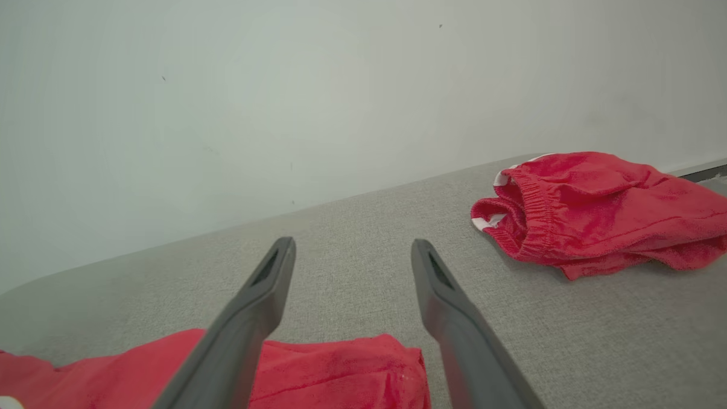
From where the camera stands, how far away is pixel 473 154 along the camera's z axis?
2.386 ft

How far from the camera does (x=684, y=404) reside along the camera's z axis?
0.145 meters

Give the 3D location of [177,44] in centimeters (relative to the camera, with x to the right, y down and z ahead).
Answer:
(-37.0, -31.8, 60.0)

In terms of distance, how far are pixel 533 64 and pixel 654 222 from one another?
552 millimetres

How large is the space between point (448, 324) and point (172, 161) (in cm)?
77.8

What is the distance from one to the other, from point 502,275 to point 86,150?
2.893 feet

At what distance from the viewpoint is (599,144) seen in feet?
2.436

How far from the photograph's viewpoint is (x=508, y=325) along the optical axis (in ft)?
0.688

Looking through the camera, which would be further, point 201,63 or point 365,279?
point 201,63

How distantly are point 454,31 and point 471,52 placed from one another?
2.10 inches

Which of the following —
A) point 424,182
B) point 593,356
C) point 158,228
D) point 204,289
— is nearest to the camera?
point 593,356

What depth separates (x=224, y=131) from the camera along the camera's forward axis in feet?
2.188

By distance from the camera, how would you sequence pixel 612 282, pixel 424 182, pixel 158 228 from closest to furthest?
1. pixel 612 282
2. pixel 424 182
3. pixel 158 228

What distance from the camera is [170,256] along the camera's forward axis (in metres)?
0.453

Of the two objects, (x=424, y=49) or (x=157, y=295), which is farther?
(x=424, y=49)

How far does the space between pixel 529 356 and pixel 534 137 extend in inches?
26.07

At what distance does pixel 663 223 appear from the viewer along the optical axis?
0.702 feet

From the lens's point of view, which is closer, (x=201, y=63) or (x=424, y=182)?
(x=424, y=182)

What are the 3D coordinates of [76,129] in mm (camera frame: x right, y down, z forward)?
(-644, -168, 648)

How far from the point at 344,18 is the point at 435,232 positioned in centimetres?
49.4

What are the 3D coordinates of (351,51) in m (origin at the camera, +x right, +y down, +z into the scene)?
(-0.025, -0.307, 0.622)

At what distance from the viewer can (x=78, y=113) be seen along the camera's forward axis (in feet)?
2.081

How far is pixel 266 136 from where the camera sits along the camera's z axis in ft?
2.218
